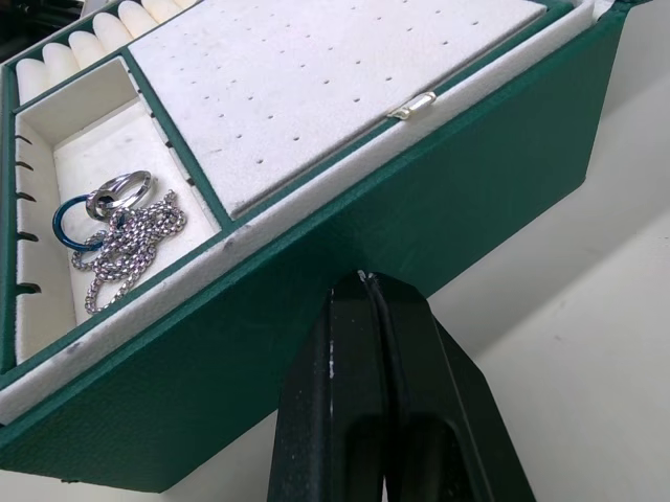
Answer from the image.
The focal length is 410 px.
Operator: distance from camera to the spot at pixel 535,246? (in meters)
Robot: ~0.130 meters
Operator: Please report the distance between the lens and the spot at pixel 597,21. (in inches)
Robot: ~3.6 inches
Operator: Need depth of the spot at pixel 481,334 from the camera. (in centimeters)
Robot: ~11.9 centimeters
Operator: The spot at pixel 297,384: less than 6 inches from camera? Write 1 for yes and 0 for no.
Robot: 1
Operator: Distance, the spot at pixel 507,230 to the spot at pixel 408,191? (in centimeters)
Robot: ~5.6 centimeters
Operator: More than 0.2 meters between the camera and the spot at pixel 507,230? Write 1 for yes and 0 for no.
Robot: 0
